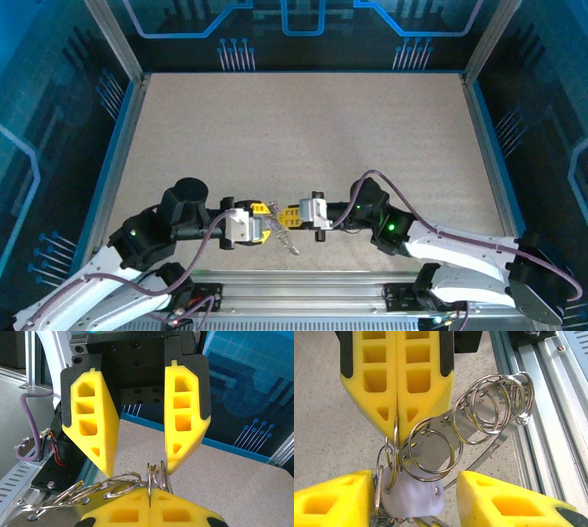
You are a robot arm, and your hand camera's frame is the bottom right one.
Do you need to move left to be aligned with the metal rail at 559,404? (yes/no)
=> No.
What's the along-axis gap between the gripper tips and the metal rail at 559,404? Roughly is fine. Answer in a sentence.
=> Measured along the approach axis, the fingertips are short of the metal rail at 559,404 by 0.21m.
